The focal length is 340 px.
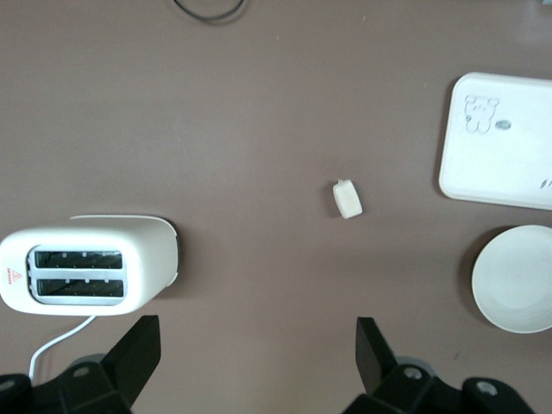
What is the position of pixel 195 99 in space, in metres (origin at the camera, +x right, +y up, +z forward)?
(-0.151, 0.202, 0.605)

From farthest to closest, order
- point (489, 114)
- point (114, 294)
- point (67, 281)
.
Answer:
point (489, 114) > point (67, 281) > point (114, 294)

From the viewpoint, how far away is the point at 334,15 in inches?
23.08

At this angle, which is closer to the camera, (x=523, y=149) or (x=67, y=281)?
(x=67, y=281)

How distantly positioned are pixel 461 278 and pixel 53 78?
840 millimetres

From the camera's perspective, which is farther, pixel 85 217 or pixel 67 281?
pixel 85 217

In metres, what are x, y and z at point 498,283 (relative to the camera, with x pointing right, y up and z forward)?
(0.411, -0.136, 0.618)

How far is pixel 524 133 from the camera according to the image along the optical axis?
1.934ft

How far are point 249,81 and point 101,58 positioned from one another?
274 millimetres

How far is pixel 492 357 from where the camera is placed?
24.99 inches

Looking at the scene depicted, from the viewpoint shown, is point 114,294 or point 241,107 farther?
point 241,107

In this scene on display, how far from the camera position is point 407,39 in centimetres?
58.7

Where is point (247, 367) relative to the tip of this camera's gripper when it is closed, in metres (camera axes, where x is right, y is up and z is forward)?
(-0.050, -0.244, 0.483)

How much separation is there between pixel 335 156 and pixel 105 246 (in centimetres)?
40.7

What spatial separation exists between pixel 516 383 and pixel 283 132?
0.653m

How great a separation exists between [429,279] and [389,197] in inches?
6.81

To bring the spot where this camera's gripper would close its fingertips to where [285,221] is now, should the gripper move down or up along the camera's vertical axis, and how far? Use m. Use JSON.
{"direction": "up", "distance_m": 0.043}

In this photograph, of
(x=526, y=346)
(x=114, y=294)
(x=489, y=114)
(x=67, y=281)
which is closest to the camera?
(x=114, y=294)

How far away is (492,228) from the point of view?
61.4cm

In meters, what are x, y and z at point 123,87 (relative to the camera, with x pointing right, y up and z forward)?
(-0.283, 0.225, 0.606)

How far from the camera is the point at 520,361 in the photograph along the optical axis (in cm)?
63.4

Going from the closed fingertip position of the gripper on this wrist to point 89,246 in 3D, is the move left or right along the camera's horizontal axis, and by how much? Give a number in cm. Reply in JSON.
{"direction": "left", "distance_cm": 27.0}

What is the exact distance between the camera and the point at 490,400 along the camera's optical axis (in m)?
0.091

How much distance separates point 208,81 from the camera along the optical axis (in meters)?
0.602

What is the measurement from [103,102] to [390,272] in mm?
618

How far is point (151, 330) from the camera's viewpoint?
0.461ft

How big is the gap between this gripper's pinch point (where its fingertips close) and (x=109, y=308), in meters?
0.416
